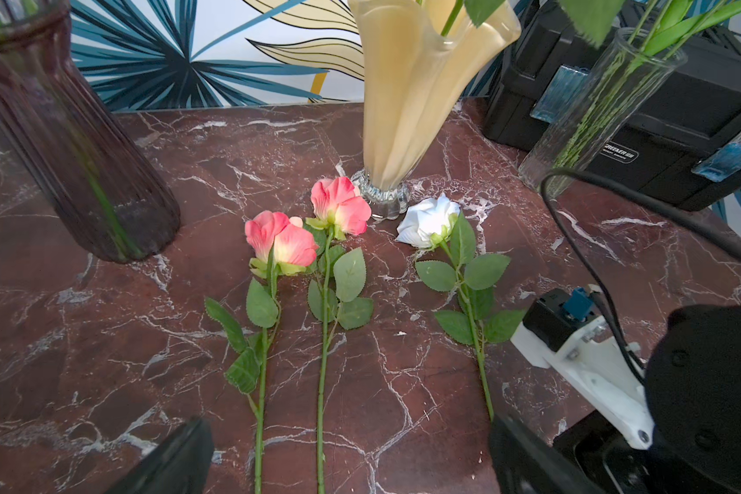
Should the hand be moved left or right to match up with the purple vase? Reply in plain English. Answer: Compared with the jaws, the purple vase is off to the left.
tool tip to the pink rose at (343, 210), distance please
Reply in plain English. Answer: The Euclidean distance from the gripper fingertips to the pink rose at (343, 210) is 28.4cm.
